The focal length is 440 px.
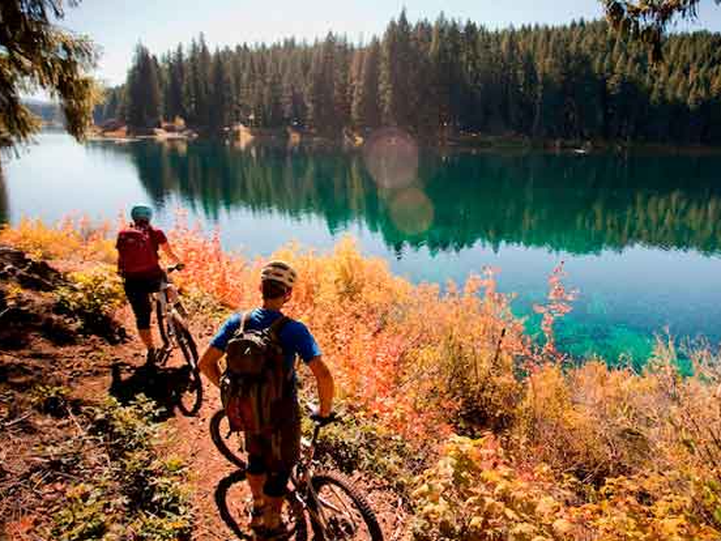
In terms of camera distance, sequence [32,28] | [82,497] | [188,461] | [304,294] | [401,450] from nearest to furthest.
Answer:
[82,497] → [188,461] → [401,450] → [32,28] → [304,294]

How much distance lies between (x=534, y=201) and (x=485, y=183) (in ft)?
31.8

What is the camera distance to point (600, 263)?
26792 mm

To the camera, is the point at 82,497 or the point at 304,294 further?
the point at 304,294

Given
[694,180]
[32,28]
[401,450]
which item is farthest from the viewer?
[694,180]

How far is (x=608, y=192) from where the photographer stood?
49890 mm

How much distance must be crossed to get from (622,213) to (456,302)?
114ft

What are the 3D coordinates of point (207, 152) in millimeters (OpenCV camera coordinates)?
(-26465, -20447, 77349)

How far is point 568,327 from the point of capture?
17.7 metres

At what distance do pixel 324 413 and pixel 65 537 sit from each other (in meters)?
2.40

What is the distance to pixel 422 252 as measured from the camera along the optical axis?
27414 millimetres

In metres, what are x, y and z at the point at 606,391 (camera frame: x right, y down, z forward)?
(5.95, 2.92, 10.58)

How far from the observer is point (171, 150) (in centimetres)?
7655

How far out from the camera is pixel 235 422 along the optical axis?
3.20 meters

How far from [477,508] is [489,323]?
29.5 feet

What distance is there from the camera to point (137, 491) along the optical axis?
4379 millimetres

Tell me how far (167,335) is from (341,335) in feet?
12.6

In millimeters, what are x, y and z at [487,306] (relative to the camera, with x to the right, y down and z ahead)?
(3783, 1062, 13061)

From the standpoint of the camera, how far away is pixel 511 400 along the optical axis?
10.5 meters

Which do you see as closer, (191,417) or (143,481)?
(143,481)

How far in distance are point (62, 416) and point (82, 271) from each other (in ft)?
18.5

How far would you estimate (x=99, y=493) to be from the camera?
4.22m

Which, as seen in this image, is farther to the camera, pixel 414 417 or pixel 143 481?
pixel 414 417
